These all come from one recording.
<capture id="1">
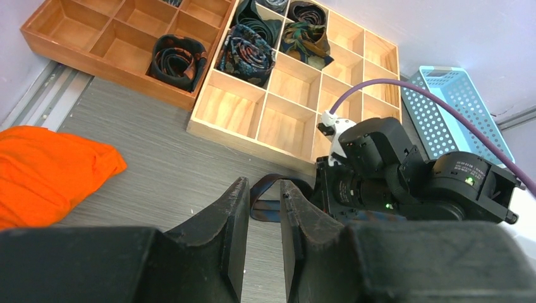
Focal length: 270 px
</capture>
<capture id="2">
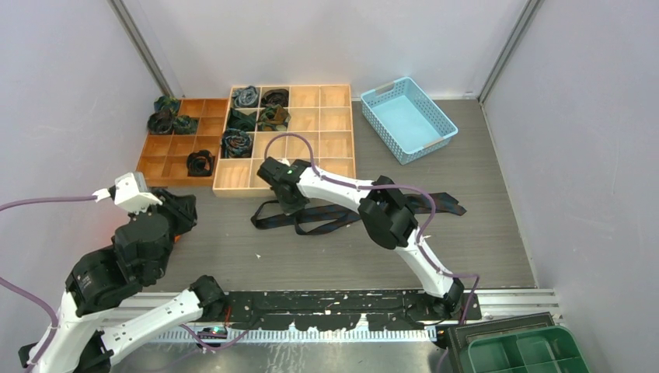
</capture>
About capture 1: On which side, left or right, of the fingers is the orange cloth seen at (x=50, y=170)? left
